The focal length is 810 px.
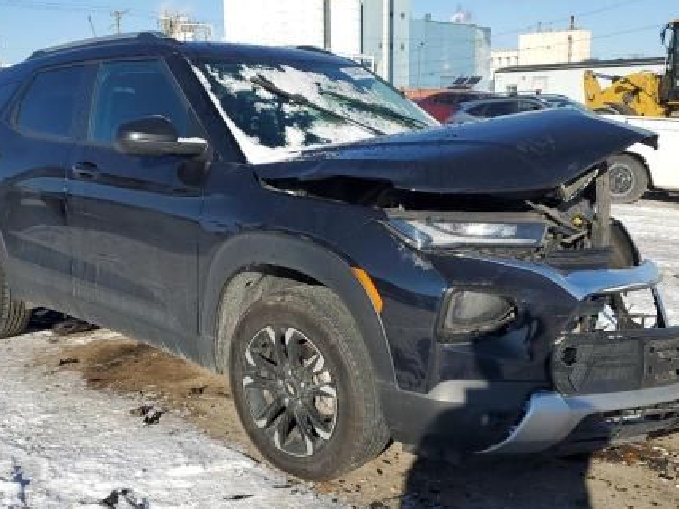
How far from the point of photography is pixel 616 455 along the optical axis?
12.2ft

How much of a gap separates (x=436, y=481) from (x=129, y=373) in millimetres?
2229

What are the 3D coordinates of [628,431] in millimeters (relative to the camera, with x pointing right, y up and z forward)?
(1071, -657, 3011)

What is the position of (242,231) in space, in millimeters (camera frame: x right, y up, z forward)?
(-417, 99, 3476)

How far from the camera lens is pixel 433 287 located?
9.45 ft

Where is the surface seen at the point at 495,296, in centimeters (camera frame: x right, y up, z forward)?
(55, -15, 290)

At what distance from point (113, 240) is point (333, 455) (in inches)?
68.7

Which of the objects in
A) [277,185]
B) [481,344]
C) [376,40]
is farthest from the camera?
[376,40]

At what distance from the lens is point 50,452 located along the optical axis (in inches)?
146

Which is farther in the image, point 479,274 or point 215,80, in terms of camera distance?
point 215,80

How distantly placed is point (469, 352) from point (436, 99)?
59.1 feet

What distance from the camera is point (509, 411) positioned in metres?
2.85

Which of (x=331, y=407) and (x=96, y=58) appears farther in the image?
(x=96, y=58)

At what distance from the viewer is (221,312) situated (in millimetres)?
3666

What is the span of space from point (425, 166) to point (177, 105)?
1.50 metres

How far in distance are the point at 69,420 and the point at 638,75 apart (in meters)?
17.8

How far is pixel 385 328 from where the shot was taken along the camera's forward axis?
2979 millimetres

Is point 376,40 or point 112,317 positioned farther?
point 376,40

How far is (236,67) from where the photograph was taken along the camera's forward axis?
4.24 metres

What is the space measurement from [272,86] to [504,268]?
187cm

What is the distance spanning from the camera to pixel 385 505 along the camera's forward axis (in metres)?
3.24

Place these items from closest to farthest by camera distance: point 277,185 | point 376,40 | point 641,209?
point 277,185, point 641,209, point 376,40

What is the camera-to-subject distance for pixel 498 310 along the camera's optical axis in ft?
9.56
